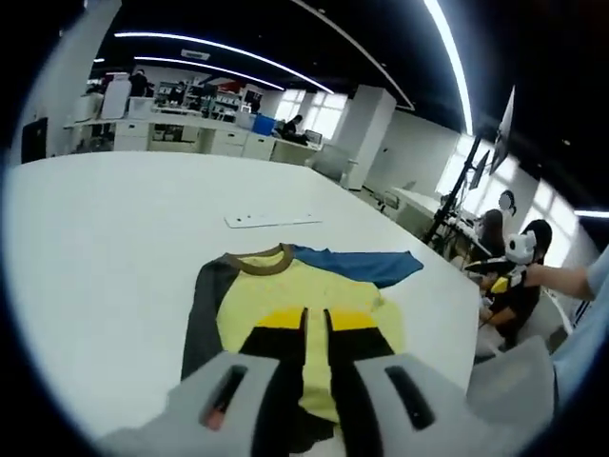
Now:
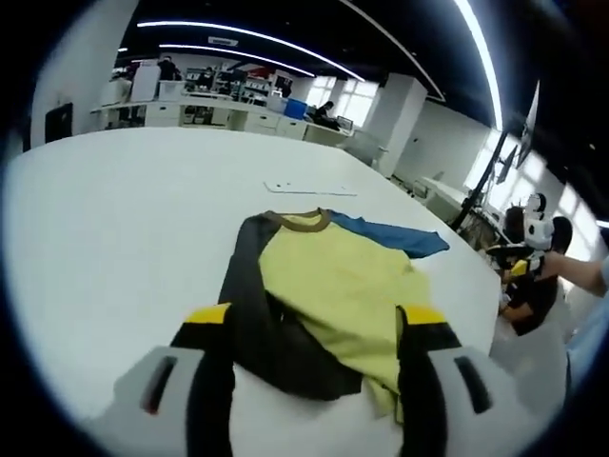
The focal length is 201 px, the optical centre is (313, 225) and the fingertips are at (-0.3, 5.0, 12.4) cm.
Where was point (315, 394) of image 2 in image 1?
[290, 444]
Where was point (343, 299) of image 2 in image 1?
[308, 349]
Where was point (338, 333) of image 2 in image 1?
[307, 386]
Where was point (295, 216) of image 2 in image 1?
[255, 257]
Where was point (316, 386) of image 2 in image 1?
[289, 437]
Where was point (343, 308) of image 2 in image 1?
[309, 360]
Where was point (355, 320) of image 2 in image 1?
[322, 372]
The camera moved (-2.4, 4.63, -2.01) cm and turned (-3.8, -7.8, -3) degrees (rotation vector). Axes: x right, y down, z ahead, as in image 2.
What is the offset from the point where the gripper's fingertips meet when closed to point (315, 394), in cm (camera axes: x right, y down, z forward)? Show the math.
Match in image 1: (290, 444)
Lens distortion: too large to triangulate
Estimated depth ≈ 14.1 cm
Right of the camera ≈ 0.2 cm
Down from the camera ≈ 16.1 cm
Offset = (right, down, depth) − fingertips = (0.2, 16.1, 14.1) − (-0.3, 5.0, 12.4) = (0.5, 11.1, 1.7) cm
Between the fingers? no
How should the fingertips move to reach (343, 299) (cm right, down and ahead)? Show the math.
Match in image 1: (308, 349)
Lens distortion: too large to triangulate
Estimated depth ≈ 24.8 cm
Right of the camera ≈ 3.9 cm
Down from the camera ≈ 9.7 cm
Offset = (right, down, depth) − fingertips = (3.9, 9.7, 24.8) − (-0.3, 5.0, 12.4) = (4.2, 4.7, 12.4) cm
Between the fingers? no
